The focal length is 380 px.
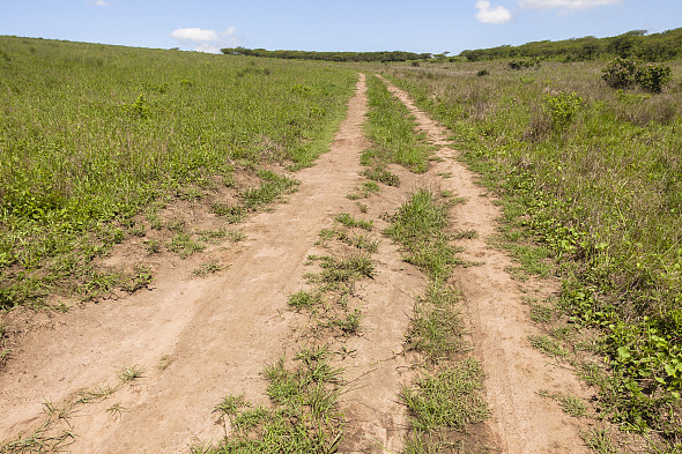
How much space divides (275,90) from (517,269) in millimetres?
14851

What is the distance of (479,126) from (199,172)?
845cm

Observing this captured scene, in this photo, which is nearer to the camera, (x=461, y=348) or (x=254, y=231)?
(x=461, y=348)

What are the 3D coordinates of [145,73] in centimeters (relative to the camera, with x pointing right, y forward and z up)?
(-961, 1983, 773)

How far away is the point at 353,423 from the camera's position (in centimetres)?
290

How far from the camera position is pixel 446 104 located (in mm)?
15823

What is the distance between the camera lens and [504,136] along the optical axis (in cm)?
996

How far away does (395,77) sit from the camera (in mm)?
32506

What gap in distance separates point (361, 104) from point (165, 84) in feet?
26.5

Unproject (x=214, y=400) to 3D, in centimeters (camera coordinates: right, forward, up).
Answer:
(-93, 315, -130)

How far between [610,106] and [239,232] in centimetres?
1424

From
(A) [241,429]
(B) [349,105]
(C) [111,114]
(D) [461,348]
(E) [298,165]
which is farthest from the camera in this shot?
(B) [349,105]

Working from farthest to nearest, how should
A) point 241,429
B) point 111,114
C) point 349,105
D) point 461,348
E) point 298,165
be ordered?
point 349,105
point 111,114
point 298,165
point 461,348
point 241,429

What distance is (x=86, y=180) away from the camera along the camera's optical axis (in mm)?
6299

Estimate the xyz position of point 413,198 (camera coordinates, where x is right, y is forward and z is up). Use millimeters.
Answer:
(1376, 7049, 556)

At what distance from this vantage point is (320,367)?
3354 mm

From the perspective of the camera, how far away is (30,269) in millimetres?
4531

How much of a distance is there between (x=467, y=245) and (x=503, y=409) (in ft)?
9.10

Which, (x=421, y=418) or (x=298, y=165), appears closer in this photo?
(x=421, y=418)

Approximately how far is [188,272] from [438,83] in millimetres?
21205

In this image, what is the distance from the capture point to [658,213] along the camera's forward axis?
5.35m

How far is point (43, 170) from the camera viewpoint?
20.8 ft

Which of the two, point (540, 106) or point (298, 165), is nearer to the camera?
point (298, 165)
